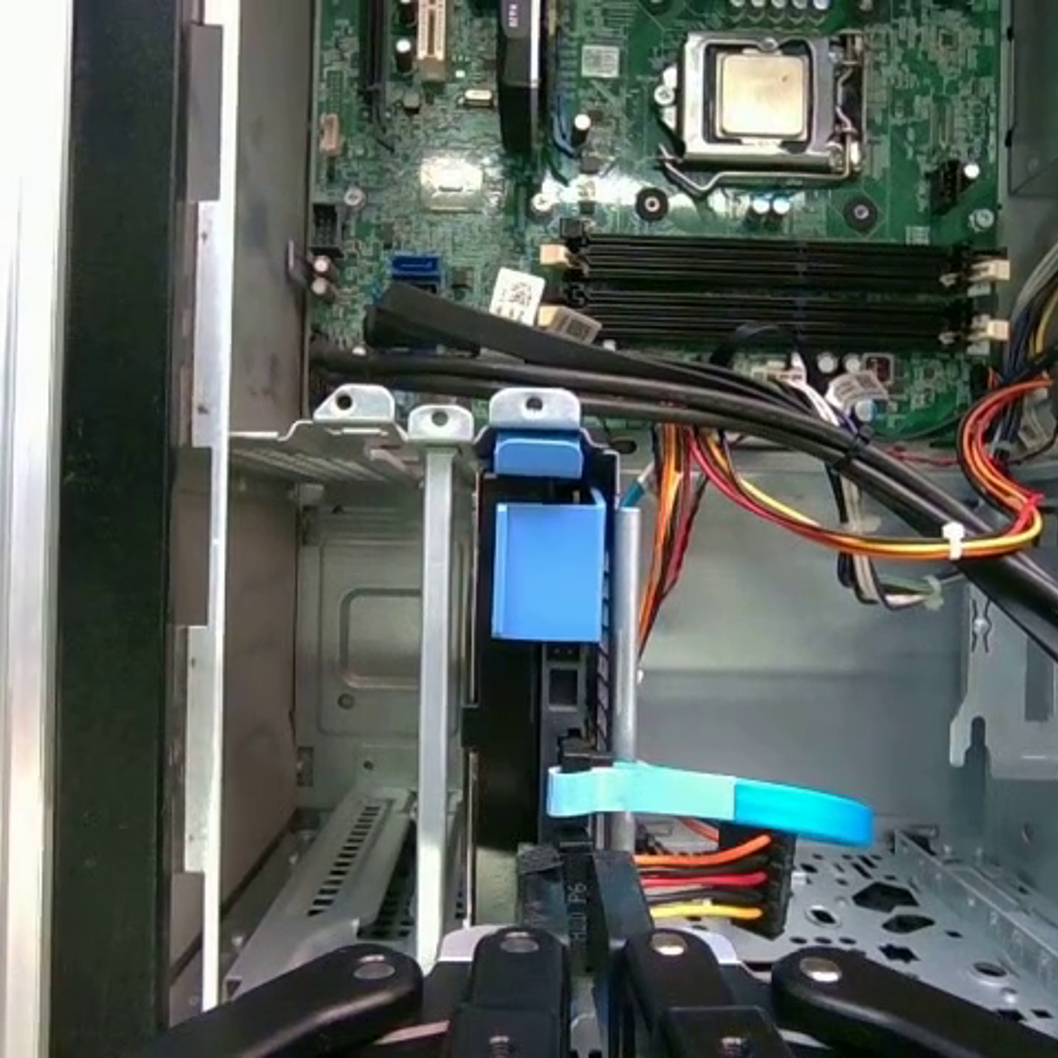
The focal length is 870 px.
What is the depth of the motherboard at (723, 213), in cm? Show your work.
Physical size ≈ 24.2 cm
Opposite edges: (312, 206), (998, 219)
Size in pixels = sqrt((998 - 312)^2 + (219 - 206)^2) = 686 px
Depth = focal length * physical size / size in pixels = 870 * 24.2 / 686 = 30.7 cm
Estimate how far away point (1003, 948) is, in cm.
23.9
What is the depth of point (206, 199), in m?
0.155
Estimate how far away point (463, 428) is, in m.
0.166
